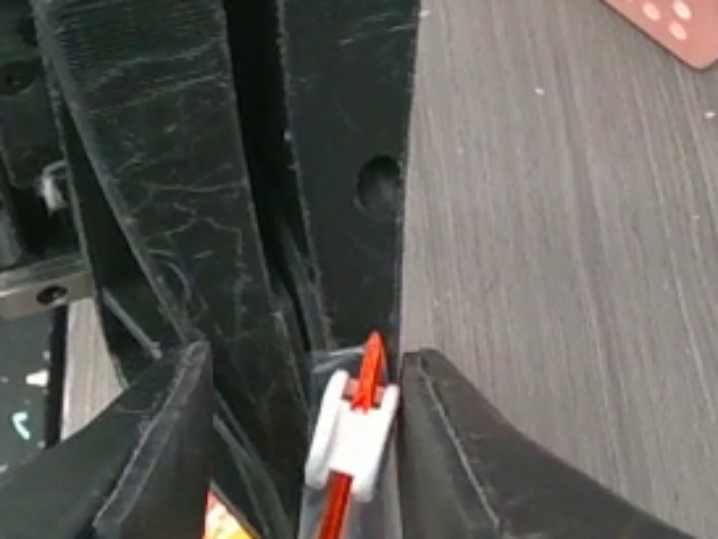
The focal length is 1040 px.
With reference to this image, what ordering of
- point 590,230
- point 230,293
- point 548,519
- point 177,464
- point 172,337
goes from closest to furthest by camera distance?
1. point 548,519
2. point 177,464
3. point 230,293
4. point 172,337
5. point 590,230

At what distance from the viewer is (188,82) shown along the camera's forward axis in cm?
13.0

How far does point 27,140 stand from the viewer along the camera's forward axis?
14.9 centimetres

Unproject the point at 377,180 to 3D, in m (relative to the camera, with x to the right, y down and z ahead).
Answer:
(0.003, -0.013, 0.150)

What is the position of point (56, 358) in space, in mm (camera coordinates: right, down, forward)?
(-133, 39, 448)

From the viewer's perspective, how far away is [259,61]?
137 mm

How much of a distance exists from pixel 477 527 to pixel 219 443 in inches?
3.27

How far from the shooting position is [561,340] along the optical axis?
1.377 ft

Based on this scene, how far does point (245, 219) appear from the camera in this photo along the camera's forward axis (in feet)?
0.469

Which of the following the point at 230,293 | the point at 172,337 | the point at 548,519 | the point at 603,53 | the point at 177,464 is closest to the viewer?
the point at 548,519

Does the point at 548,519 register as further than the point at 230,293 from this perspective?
No

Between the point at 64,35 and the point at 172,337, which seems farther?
the point at 172,337

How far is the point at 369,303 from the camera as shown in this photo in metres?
0.155

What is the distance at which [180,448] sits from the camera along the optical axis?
111mm

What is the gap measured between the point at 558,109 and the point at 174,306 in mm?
343

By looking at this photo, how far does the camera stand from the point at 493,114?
46.2 cm

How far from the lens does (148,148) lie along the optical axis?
13.3 centimetres

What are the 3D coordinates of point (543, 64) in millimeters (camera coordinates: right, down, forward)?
(83, -93, 468)

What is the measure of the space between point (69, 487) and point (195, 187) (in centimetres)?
5.6

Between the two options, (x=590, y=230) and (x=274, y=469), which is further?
(x=590, y=230)

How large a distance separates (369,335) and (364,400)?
0.034ft

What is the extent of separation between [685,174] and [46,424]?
0.291 m

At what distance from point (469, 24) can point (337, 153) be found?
356 mm
